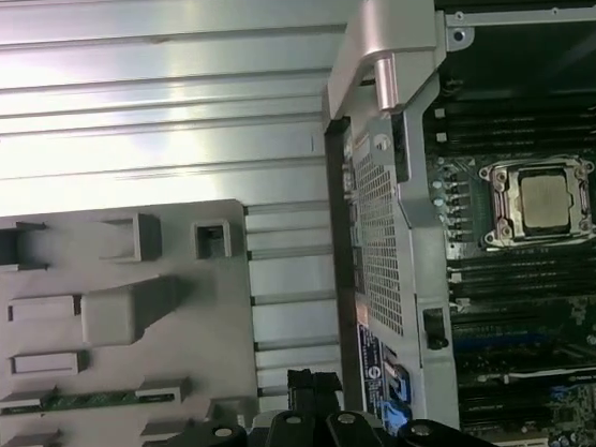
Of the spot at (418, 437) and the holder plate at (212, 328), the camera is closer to the spot at (418, 437).
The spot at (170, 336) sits 35.6cm from the camera.
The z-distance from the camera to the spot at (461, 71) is 30.3cm.
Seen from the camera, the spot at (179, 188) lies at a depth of 36.9cm.
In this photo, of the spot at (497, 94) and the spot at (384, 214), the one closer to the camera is the spot at (384, 214).
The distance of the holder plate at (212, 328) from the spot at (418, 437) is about 27.2cm.
